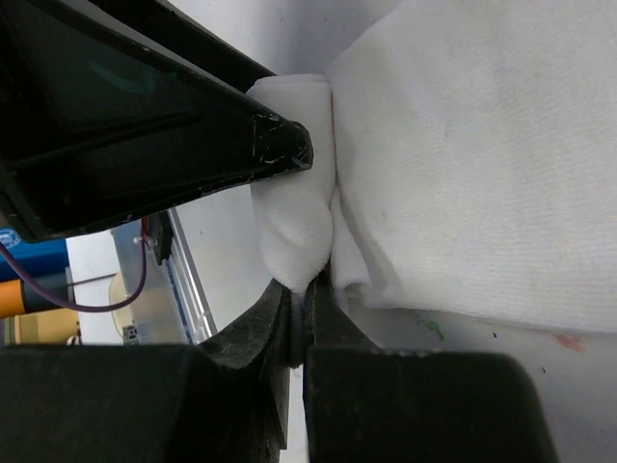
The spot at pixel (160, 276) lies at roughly 487 mm from the camera.
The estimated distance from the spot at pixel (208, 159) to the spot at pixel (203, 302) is 248 mm.
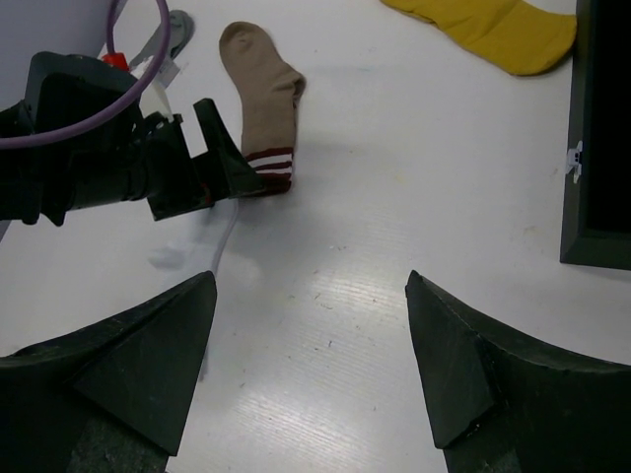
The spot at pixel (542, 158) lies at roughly 380 mm from the camera.
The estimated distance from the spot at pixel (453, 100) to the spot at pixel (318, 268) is 243 mm.
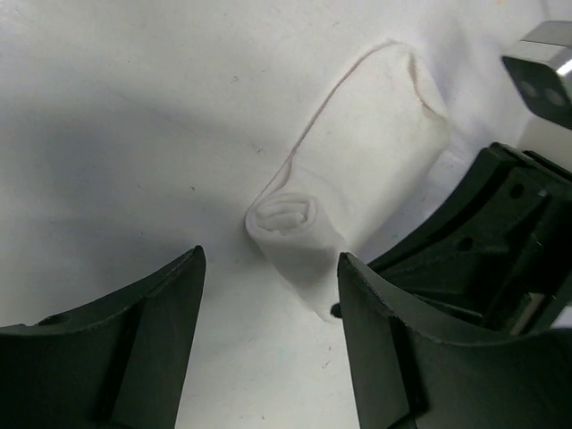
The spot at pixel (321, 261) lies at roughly 190 mm from the camera.
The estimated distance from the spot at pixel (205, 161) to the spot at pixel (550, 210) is 152 mm.
